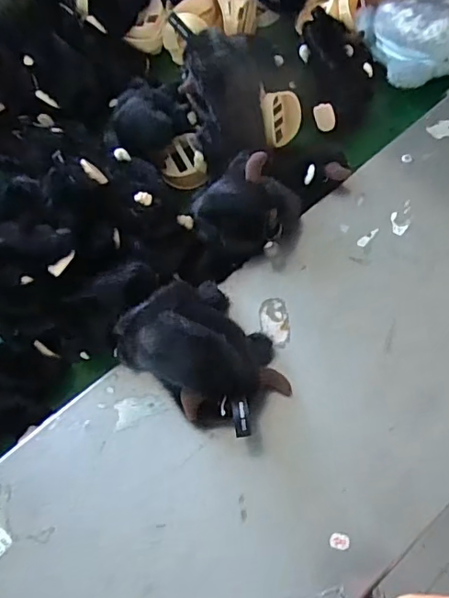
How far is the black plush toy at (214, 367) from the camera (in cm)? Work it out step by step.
Edges: (127, 311), (250, 434)
Real size ≈ 12.6 cm
Size in the image = √((250 − 127)² + (434 − 311)²) = 174 px
Focal length ≈ 520 px
Depth = focal length × real size ÷ size in the image = 520 × 12.6 ÷ 174 = 37.7 cm
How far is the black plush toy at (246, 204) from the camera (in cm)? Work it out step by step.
Edges: (200, 239), (288, 187)
Real size ≈ 8.5 cm
Size in the image = √((288 − 200)² + (239 − 187)²) = 102 px
Depth = focal length × real size ÷ size in the image = 520 × 8.5 ÷ 102 = 43.3 cm
